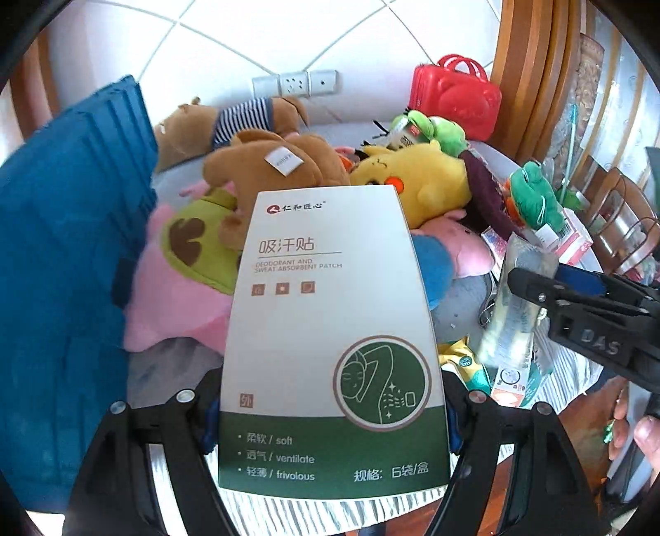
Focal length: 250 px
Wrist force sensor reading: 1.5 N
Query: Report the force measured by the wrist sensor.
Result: The wrist sensor measures a force of 1.5 N.
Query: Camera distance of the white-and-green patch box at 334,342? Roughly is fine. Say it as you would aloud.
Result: Eight centimetres.
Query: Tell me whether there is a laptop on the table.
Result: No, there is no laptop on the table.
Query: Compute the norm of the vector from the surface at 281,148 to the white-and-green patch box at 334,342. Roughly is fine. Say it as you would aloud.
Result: Fifteen centimetres.
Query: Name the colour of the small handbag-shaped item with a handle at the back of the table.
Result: Red.
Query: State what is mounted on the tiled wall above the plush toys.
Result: White electrical sockets are mounted on the tiled wall above the plush toys.
